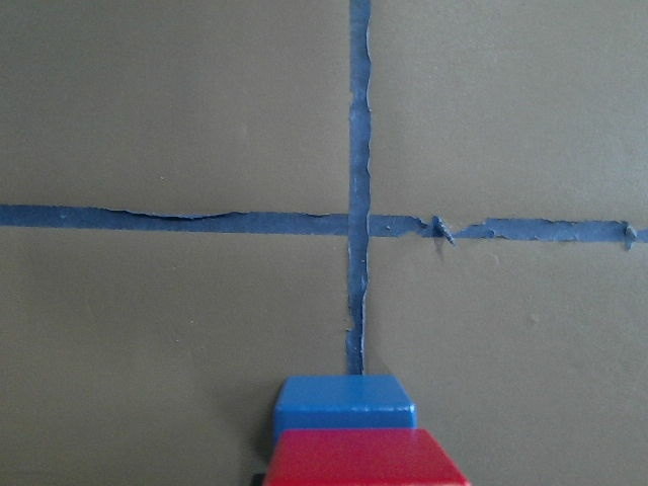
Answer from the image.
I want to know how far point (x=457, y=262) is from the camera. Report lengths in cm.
21.5 cm
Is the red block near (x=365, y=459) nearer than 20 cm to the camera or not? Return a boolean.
True
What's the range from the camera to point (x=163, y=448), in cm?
20.8 cm
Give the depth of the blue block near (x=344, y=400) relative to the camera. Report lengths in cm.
17.2 cm
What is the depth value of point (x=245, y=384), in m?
0.210 m
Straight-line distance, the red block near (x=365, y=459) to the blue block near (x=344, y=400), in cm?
3.9 cm
